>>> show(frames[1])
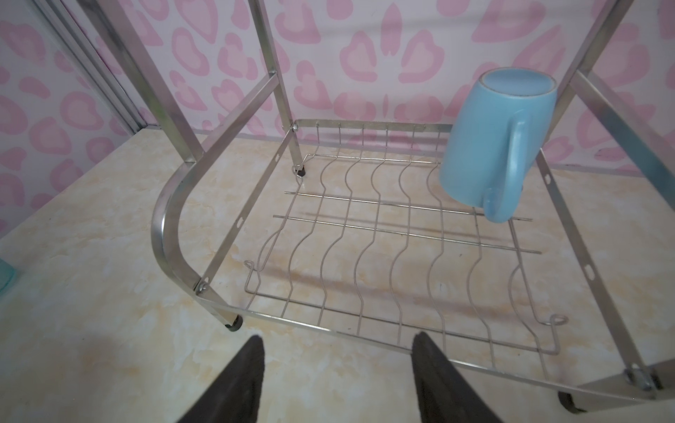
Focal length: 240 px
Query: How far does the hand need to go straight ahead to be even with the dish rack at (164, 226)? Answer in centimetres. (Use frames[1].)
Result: About 8.1 cm, forward only.
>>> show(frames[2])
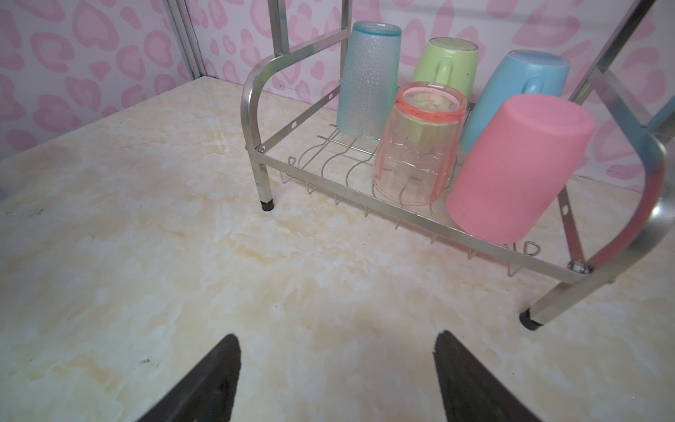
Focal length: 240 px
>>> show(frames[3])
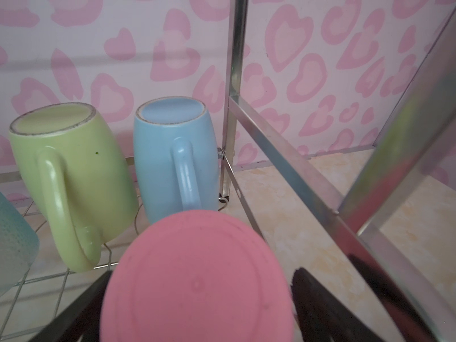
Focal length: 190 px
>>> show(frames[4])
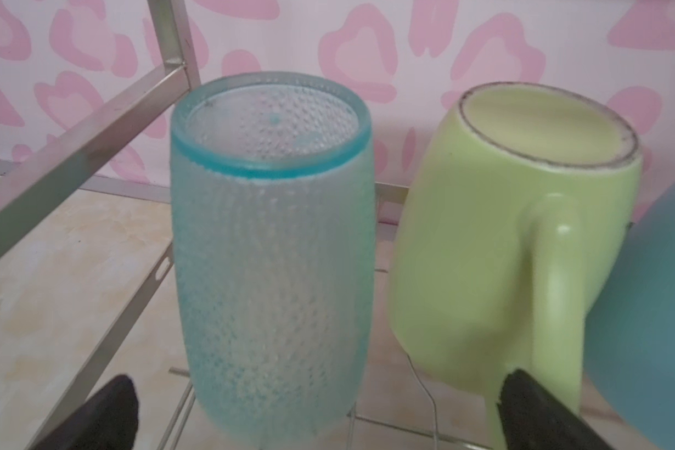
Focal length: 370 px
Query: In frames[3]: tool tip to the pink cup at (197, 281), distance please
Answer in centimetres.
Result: The gap is 3.9 cm.
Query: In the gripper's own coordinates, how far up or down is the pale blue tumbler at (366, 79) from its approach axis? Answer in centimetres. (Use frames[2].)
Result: Target offset 9.3 cm up.
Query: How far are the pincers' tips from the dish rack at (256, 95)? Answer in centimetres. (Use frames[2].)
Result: The gap is 22.3 cm.
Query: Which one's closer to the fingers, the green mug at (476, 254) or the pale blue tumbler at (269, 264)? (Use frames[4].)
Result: The pale blue tumbler is nearer.
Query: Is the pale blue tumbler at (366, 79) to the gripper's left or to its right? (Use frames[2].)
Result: Easy: right.
